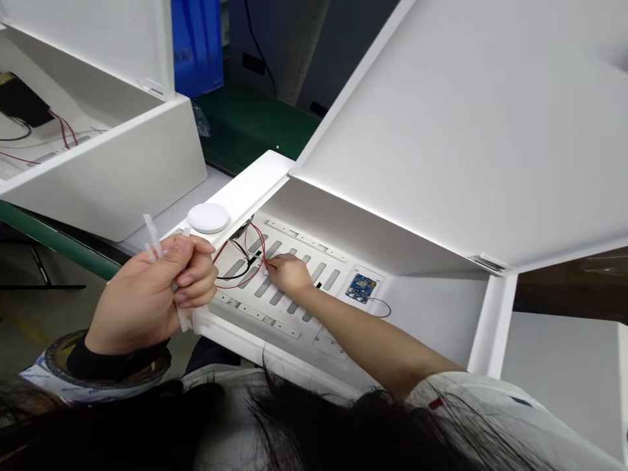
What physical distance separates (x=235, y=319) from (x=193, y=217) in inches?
12.28

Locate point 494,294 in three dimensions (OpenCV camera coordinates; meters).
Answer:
(0.237, 0.105, 0.339)

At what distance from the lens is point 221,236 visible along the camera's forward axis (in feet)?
0.743

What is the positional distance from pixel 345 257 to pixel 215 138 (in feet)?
1.893

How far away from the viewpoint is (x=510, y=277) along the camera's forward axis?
1.150ft

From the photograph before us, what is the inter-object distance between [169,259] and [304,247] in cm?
39.1

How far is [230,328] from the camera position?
20.1 centimetres

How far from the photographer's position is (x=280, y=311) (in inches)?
17.74

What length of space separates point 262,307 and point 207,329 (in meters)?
0.265

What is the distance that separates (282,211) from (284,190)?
6.8 cm

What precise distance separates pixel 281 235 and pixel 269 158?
0.886 ft

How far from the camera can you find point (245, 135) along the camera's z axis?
587 millimetres

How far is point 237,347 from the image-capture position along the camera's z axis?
0.189m

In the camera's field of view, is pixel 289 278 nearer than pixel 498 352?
No

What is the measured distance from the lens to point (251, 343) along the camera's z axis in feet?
0.657

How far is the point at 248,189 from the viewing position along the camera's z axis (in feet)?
0.853

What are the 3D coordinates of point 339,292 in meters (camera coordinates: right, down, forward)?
(0.053, 0.178, 0.513)

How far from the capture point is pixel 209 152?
52.6 cm

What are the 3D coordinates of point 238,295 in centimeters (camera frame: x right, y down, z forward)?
(-16.5, 17.4, 42.6)
